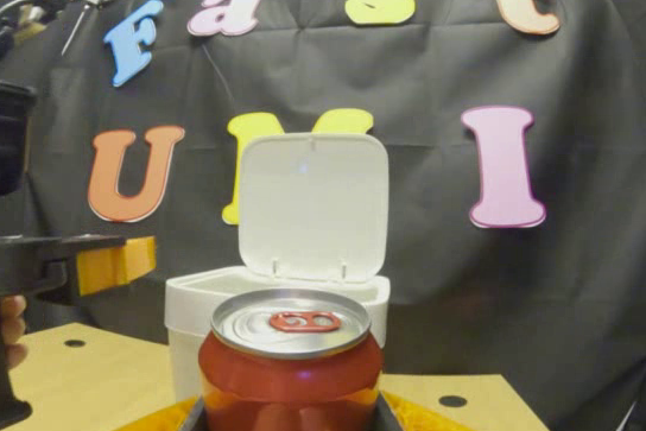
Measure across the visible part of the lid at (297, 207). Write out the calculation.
Actual span ≈ 19.3 cm
Edges: (239, 207), (387, 207)
Span in pixels = 387 − 239 = 148 px
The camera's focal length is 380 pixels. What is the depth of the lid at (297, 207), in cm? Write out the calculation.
Distance = focal length × actual span / span in pixels = 380 × 19.3 / 148 = 49.6 cm
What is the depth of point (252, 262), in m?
0.508
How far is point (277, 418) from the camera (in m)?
0.097
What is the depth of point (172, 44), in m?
0.977
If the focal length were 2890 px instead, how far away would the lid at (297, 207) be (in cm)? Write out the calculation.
Distance = focal length × actual span / span in pixels = 2890 × 19.3 / 148 = 376.9 cm
